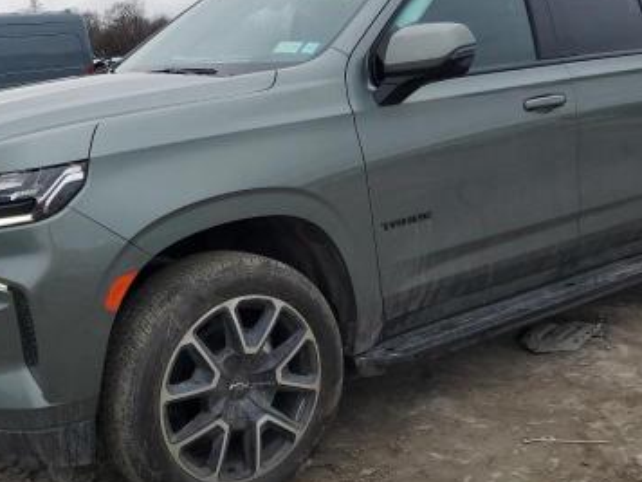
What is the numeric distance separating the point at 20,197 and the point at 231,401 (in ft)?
3.01

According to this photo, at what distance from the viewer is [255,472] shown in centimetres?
286

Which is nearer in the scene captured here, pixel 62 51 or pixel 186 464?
pixel 186 464

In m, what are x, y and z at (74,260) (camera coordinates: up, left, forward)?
(-0.05, 0.67, 2.42)

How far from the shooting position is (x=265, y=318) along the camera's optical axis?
281 centimetres

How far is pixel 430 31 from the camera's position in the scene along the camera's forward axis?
9.63 ft

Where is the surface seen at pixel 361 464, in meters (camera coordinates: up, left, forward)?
(-0.79, -0.14, 3.15)

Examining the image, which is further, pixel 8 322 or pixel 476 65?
pixel 476 65

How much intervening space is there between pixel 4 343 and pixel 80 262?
0.31m

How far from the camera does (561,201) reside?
362 cm

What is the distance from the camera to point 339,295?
3076 mm

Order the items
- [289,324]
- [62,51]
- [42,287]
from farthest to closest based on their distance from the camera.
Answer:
[62,51]
[289,324]
[42,287]

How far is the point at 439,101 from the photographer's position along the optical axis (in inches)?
126

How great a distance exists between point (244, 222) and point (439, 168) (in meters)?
0.76

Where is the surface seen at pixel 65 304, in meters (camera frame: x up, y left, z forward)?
(-0.17, 0.70, 2.43)

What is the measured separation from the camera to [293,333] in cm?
291

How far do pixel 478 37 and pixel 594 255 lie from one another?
3.73 feet

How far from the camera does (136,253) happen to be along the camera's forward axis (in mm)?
2520

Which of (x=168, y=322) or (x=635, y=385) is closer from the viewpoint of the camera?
(x=168, y=322)

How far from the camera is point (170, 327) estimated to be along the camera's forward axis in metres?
2.59

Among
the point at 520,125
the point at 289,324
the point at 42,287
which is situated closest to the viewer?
the point at 42,287

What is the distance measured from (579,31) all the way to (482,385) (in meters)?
1.58

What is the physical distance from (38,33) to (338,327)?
1139 cm
